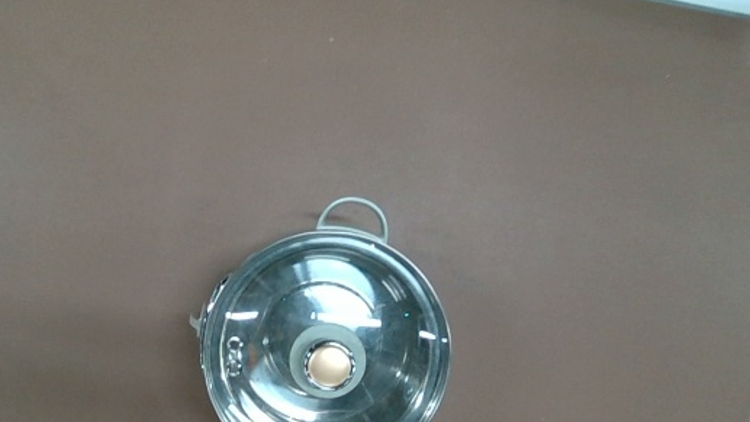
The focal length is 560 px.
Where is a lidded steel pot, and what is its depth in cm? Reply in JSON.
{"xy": [328, 357], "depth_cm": 49.4}
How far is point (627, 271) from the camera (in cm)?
69.1
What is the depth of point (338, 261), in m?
0.598
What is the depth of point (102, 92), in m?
0.650
